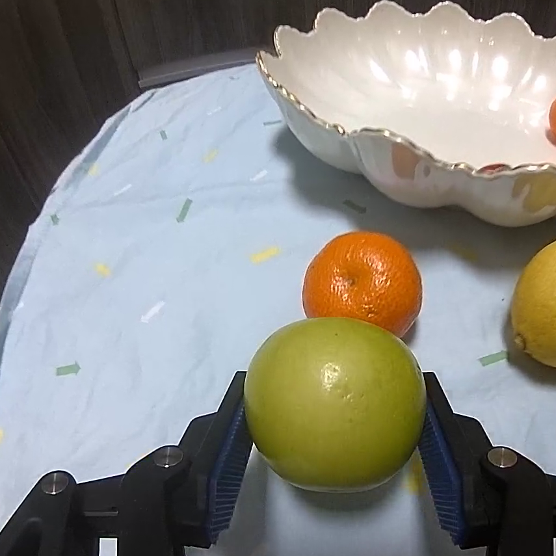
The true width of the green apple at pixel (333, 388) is 42 millimeters.
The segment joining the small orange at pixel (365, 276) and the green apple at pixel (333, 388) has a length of 66 millimeters.
